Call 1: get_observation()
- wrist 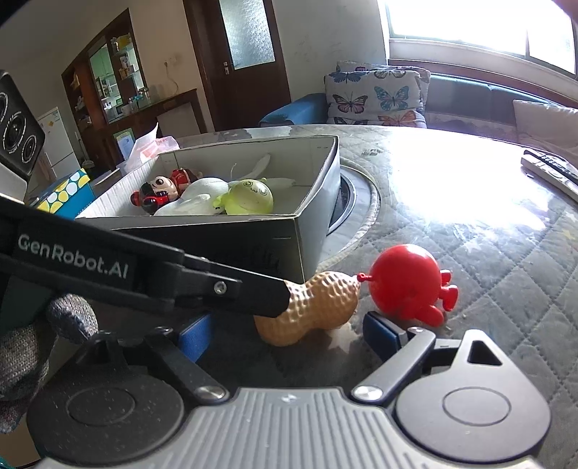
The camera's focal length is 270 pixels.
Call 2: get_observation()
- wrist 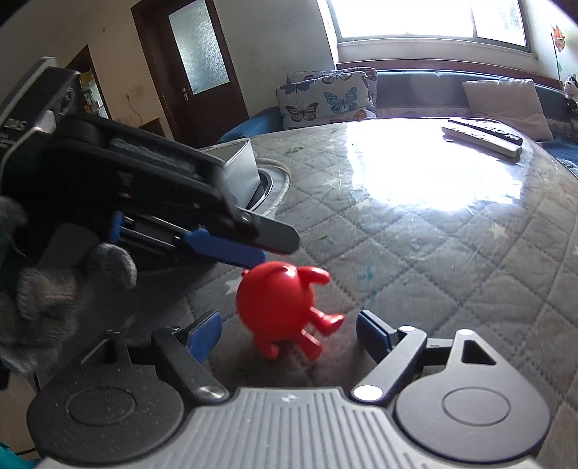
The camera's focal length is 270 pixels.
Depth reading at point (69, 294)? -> About 4.0 in.
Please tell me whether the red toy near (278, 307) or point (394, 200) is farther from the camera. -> Point (394, 200).
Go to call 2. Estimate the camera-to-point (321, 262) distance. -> About 8.9 in.
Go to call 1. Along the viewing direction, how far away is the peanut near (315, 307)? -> About 6.0 in.
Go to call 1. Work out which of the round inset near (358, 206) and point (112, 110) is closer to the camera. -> The round inset near (358, 206).
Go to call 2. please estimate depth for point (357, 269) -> About 8.3 in.
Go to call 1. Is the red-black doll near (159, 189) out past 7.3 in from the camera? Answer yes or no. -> Yes.
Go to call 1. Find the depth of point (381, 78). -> About 49.5 in.
